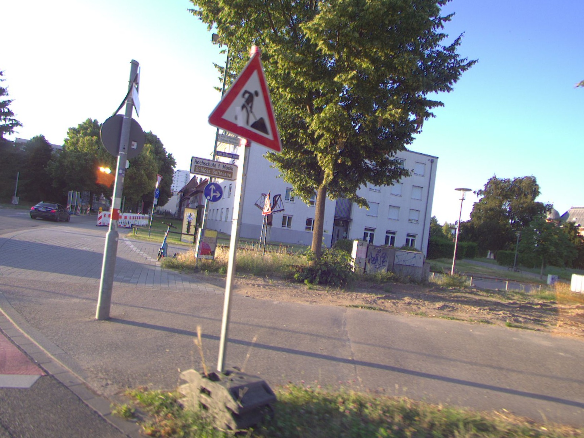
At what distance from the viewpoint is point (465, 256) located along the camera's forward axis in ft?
180

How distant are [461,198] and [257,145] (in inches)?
693

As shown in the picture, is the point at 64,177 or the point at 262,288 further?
the point at 64,177

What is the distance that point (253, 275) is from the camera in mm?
10489

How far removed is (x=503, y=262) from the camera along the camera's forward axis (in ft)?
158

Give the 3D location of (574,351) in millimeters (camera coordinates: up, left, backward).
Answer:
(-2260, -4994, -6493)

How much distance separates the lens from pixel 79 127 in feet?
228

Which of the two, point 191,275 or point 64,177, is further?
point 64,177

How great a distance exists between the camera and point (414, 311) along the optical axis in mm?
8532

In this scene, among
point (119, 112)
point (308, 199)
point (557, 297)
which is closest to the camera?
point (119, 112)

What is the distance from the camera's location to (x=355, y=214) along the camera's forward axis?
1587 inches

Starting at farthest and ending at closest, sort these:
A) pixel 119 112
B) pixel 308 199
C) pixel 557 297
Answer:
pixel 557 297 → pixel 308 199 → pixel 119 112

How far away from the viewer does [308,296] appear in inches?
348

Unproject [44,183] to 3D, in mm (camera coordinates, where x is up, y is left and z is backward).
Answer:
(6633, 47505, -67793)

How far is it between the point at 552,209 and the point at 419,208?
116 ft

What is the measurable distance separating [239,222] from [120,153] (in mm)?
30989

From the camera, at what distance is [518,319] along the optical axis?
8.74 meters

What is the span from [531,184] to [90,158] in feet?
254

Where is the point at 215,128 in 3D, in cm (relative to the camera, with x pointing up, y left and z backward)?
(64, 57, -266)

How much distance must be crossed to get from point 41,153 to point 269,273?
73750 mm

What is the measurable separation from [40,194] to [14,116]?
67.8 ft

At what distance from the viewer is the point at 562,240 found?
111 ft

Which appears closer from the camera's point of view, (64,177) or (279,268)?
(279,268)
